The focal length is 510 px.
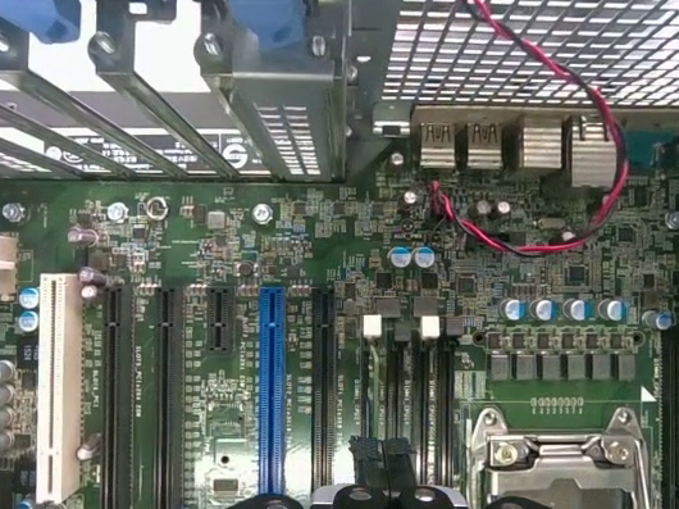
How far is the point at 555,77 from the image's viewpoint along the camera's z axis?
147 millimetres

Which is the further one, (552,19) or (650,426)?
(650,426)

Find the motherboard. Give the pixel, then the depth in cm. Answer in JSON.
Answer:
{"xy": [331, 336], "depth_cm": 20.0}

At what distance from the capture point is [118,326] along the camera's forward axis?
198mm

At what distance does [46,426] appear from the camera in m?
0.189

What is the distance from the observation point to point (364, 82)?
0.153m

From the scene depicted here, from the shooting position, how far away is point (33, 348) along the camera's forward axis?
0.652 feet

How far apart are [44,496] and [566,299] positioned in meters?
0.216

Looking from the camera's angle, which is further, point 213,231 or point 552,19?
point 213,231

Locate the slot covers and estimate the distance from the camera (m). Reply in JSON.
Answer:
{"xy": [141, 92], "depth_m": 0.112}

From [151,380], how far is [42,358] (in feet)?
0.130

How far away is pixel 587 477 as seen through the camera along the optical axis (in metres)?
0.192

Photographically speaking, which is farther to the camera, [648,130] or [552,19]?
[648,130]

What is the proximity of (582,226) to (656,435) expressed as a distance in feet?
0.301

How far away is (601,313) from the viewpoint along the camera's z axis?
0.200 metres

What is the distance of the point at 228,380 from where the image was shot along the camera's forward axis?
0.203 m

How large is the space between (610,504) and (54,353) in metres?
0.226

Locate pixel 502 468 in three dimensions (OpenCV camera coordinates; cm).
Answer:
(6.5, 8.5, 19.5)

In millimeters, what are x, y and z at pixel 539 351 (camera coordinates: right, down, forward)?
(82, 40, 202)
